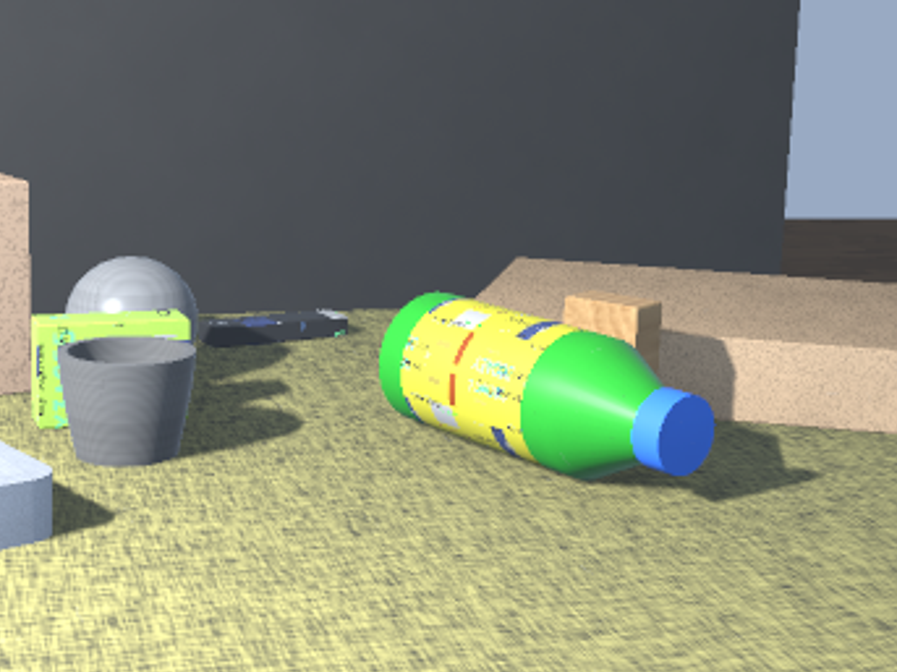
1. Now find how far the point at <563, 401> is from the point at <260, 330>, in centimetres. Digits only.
27.1
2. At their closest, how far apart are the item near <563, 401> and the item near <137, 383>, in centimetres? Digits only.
7.7
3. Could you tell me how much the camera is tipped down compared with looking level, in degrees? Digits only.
12
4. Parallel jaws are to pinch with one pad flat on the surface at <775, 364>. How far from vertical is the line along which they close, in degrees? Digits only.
90
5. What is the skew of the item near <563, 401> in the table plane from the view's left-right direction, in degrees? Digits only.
51
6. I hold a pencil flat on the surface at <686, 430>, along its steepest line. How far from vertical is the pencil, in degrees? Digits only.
0
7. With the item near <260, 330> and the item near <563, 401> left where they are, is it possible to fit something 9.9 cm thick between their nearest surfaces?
yes
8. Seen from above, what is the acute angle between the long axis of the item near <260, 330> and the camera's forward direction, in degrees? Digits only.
57
